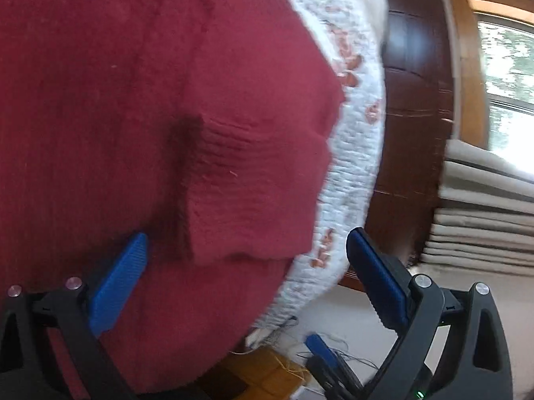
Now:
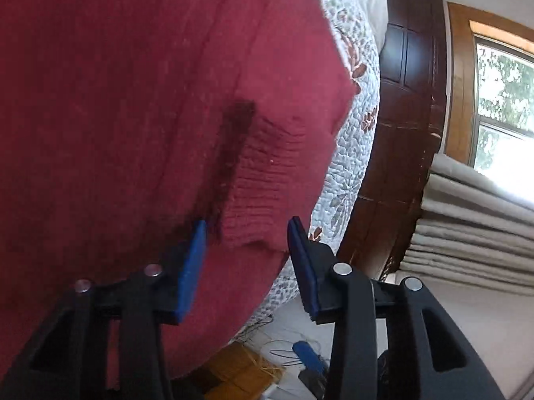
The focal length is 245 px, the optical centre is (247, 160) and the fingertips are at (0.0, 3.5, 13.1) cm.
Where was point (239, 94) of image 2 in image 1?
[185, 107]
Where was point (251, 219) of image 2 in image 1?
[223, 231]
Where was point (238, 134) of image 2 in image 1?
[187, 150]
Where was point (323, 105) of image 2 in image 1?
[303, 105]
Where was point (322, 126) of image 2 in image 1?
[304, 126]
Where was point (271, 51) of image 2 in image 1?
[223, 56]
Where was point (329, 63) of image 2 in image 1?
[305, 58]
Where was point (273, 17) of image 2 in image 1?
[222, 20]
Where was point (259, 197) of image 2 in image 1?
[229, 209]
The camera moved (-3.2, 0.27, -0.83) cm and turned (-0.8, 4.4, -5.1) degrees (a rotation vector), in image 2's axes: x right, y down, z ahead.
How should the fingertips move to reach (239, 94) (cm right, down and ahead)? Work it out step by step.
In image 1: (185, 107)
Lens distortion: small
Without the rotation = (185, 107) rotated by (0.8, -4.4, 5.1) degrees = (170, 96)
Shift in x = 170 - 239 = -69 px
Pixels from centre = 170 - 247 = -77 px
Depth = (focal length * move right - pixels from centre * move ahead) / shift = (245 * (-3.2) - (-77) * (-0.83)) / (-69) = (-784 - 63.91) / (-69) = -847.91 / (-69) = 12.3 cm
Right of the camera = (x - centre x) * depth / focal length = (239 - 247) * 12.3 / 245 = -0.4 cm
Down from the camera = (y - centre y) * depth / focal length = (94 - 160) * 12.3 / 245 = -3.3 cm
From the fingertips = (right, down, depth) - fingertips = (-0.4, -3.3, 12.3) - (0.0, 3.5, 13.1) = (-0.4, -6.8, -0.8) cm
If I closed now, would that point be between the fingertips? no
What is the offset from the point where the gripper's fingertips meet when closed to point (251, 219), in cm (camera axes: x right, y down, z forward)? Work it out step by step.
In image 1: (223, 231)
Lens distortion: small
Without the rotation = (223, 231) rotated by (0.8, -4.4, 5.1) degrees = (198, 225)
Shift in x = 198 - 251 = -53 px
Pixels from centre = 198 - 247 = -49 px
Depth = (focal length * move right - pixels from centre * move ahead) / shift = (245 * (-3.2) - (-49) * (-0.83)) / (-53) = (-784 - 40.67) / (-53) = -824.67 / (-53) = 15.6 cm
Right of the camera = (x - centre x) * depth / focal length = (251 - 247) * 15.6 / 245 = 0.3 cm
Down from the camera = (y - centre y) * depth / focal length = (219 - 160) * 15.6 / 245 = 3.8 cm
From the fingertips = (right, down, depth) - fingertips = (0.3, 3.8, 15.6) - (0.0, 3.5, 13.1) = (0.3, 0.3, 2.5) cm
If I closed now, would that point be between the fingertips? no
